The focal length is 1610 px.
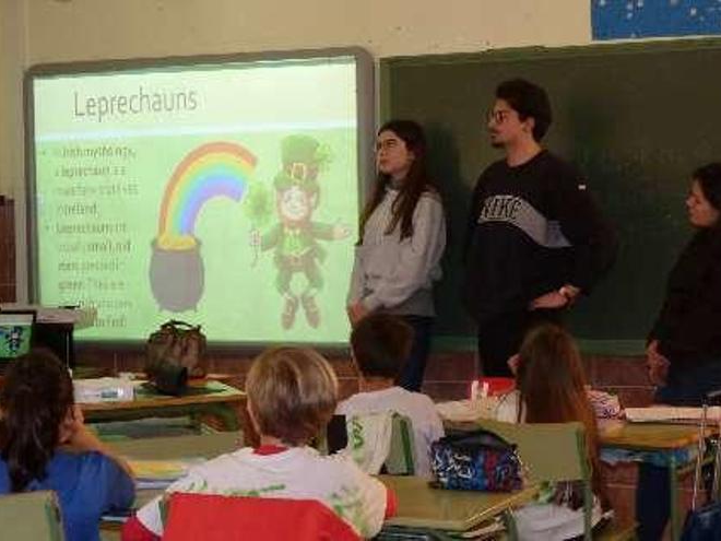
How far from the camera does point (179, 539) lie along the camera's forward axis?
3.10m

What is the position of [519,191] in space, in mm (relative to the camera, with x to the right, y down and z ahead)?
(612, -303, 6212)

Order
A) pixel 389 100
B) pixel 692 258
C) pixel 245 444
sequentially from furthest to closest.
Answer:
pixel 389 100
pixel 692 258
pixel 245 444

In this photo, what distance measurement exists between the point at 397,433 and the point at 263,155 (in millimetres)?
3056

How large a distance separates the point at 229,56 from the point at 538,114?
1.72 m

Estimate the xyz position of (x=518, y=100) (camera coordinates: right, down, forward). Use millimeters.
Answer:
(608, -656, 6216)

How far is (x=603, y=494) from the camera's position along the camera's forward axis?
4706mm

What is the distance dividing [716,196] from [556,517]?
1.72m

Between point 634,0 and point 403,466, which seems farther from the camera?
point 634,0

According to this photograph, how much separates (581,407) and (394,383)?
27.8 inches

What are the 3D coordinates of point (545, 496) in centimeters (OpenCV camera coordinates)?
(53, 64, 458)

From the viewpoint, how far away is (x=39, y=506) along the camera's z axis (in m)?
3.32

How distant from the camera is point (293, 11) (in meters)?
7.24

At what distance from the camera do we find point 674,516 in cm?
495

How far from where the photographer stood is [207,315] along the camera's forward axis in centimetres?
747

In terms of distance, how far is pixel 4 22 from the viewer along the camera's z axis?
7.85m

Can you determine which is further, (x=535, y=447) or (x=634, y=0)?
(x=634, y=0)

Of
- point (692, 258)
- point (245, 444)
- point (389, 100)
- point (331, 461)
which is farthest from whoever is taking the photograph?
point (389, 100)

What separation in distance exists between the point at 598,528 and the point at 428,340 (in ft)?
7.32

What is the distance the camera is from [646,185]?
6.62m

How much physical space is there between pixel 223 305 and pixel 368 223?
104 centimetres

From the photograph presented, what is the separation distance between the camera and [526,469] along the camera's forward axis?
14.3 ft

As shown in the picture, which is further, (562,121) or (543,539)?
(562,121)
